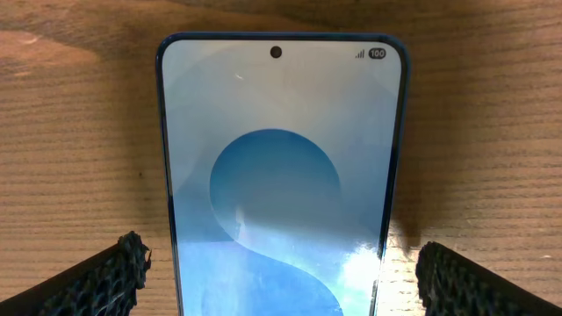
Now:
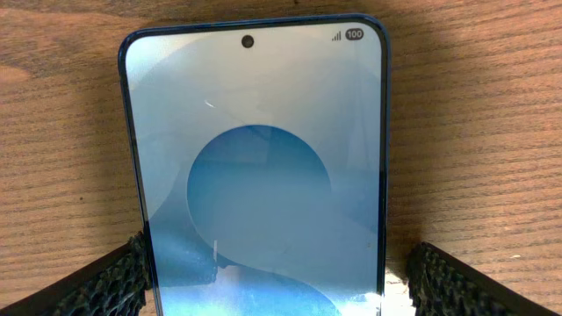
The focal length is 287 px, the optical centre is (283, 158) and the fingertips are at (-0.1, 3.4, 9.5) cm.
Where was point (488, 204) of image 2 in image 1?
[525, 206]
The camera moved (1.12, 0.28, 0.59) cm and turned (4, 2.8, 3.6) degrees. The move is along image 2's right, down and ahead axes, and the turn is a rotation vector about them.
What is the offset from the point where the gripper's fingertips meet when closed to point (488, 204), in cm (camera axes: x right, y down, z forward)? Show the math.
Same point in image 1: (525, 206)
Lens distortion: small
Without the rotation = (525, 206) rotated by (-4, -2.8, -3.6) degrees = (508, 210)
Shift in x = 508 - 488 = 20 px
Pixels from centre = 508 - 283 = 225 px
Depth = (focal length · move right - pixels from centre · move ahead) / shift = (287 · 1.12 - 225 · 0.59) / 20 = (321.44 - 132.75) / 20 = 188.69 / 20 = 9.4 cm
Right of the camera = (x - centre x) · depth / focal length = (488 - 283) · 9.4 / 287 = 6.7 cm
Down from the camera = (y - centre y) · depth / focal length = (204 - 158) · 9.4 / 287 = 1.5 cm
From the fingertips = (right, down, depth) - fingertips = (6.7, 1.5, 9.4) - (-0.1, 3.4, 9.5) = (6.8, -1.9, -0.1) cm
If I closed now, would that point be between the fingertips? no
